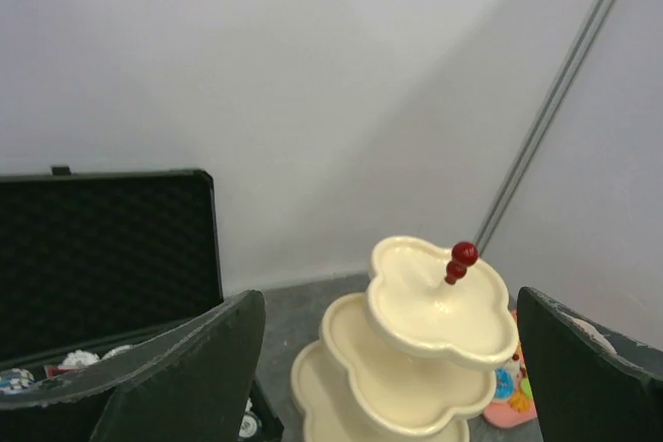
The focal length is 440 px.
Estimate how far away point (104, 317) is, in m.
0.553
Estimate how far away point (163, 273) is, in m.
0.587
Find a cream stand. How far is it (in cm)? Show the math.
Location: (394, 372)
Opposite edges: (321, 326), (486, 405)
Size in pixels = sqrt((486 - 321)**2 + (405 - 326)**2) = 183 px
Physical size ~ 22.8 cm
Depth = focal length * physical size / size in pixels = 440 * 22.8 / 183 = 54.8 cm
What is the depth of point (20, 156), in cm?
49.1
